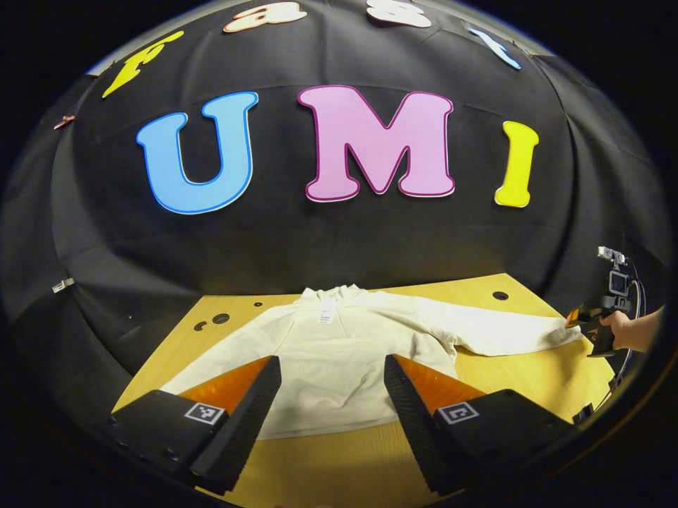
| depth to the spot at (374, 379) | 0.334 m |
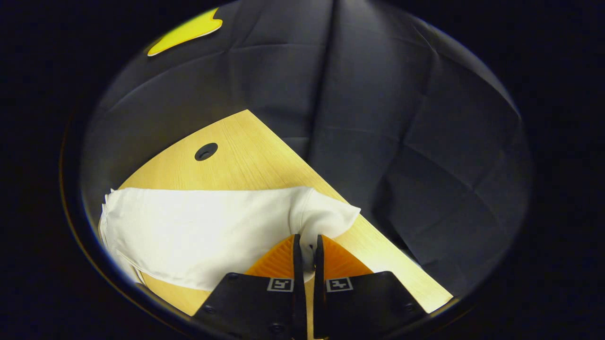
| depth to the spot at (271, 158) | 0.241 m |
